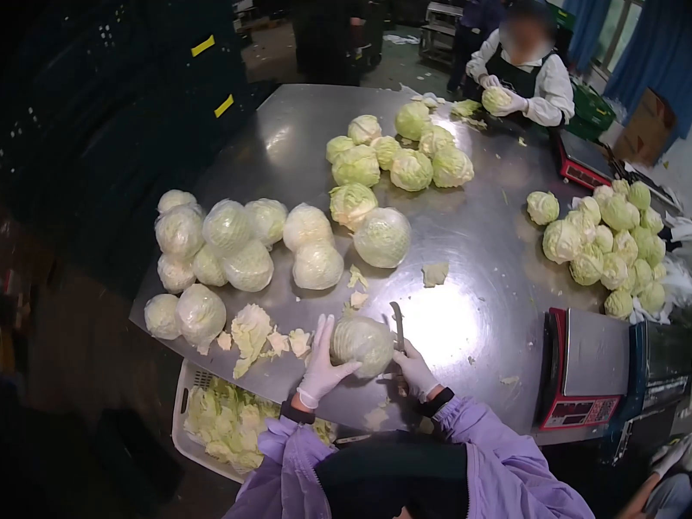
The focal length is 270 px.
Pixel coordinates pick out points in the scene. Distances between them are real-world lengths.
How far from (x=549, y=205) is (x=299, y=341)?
0.80 meters

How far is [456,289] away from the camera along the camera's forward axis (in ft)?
2.06

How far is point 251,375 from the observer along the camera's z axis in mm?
570

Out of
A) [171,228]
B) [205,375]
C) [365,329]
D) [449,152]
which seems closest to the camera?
[365,329]

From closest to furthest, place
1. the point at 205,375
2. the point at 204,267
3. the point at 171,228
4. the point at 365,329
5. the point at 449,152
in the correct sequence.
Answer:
the point at 365,329
the point at 171,228
the point at 204,267
the point at 449,152
the point at 205,375

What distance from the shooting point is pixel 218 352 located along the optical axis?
1.947 feet

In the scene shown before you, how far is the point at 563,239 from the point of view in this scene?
54.2cm

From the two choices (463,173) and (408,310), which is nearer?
(408,310)

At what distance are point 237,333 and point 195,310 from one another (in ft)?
0.40

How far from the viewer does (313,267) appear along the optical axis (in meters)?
0.58

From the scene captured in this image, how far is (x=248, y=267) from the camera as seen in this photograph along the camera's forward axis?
1.882 feet

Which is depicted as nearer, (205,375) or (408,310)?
(408,310)

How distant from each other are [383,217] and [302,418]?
1.449ft

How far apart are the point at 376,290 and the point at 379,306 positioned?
42mm

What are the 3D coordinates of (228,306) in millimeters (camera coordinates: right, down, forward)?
(-317, 127, 661)

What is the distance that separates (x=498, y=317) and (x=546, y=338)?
16.6cm

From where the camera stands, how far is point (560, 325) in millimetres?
480

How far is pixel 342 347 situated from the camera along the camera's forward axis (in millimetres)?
477

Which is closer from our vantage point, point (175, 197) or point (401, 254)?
point (401, 254)

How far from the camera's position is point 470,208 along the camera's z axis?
731 millimetres

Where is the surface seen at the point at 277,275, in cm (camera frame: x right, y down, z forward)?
(-18.3, 4.3, 68.9)

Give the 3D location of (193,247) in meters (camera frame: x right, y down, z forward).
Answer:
(-0.369, -0.027, 0.567)

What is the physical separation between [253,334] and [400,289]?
38.0 centimetres
